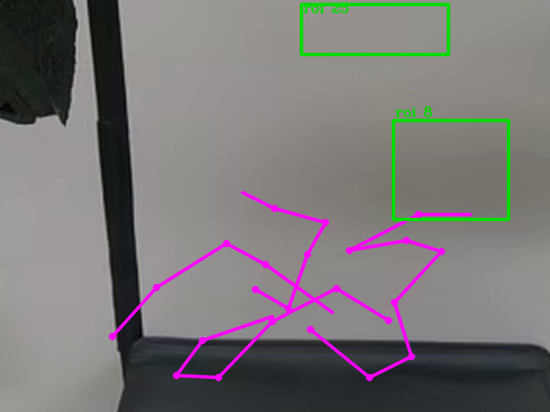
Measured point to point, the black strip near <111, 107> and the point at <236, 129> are 3 inches apart.
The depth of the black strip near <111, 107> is 18 inches.
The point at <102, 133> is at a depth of 19 inches.
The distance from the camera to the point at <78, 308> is 21 inches.
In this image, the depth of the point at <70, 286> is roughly 21 inches.
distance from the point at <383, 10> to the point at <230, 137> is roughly 5 inches
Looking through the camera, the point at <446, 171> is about 19 inches away.
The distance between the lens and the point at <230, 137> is 19 inches.
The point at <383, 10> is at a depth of 17 inches.
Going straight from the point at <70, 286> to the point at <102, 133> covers 5 inches.
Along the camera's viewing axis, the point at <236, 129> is 19 inches out.
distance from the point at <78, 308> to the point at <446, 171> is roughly 11 inches
